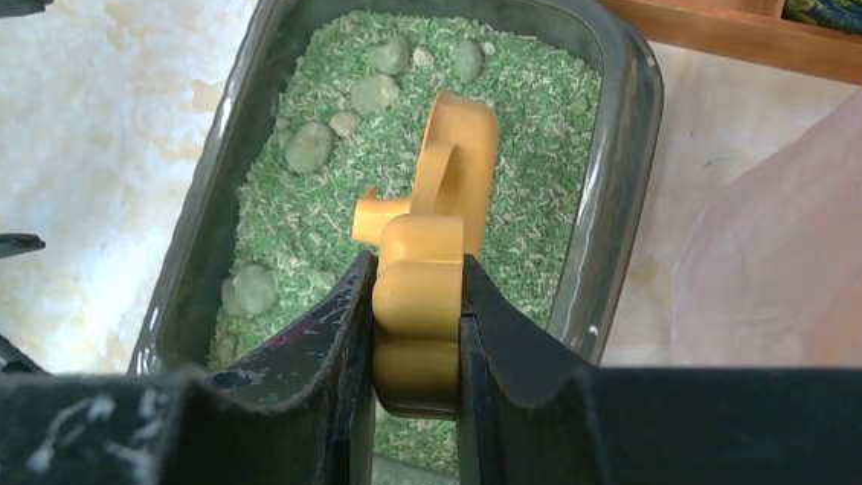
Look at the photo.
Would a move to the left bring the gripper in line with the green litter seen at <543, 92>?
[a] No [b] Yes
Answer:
[a]
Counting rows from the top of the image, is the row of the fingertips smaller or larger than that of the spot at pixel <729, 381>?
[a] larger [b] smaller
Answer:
[b]
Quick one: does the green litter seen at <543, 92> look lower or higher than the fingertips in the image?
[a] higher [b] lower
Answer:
[a]
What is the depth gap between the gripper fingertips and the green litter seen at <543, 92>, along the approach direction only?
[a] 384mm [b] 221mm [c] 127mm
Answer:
[b]
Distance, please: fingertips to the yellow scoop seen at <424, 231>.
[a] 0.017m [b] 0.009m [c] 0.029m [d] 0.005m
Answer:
[c]
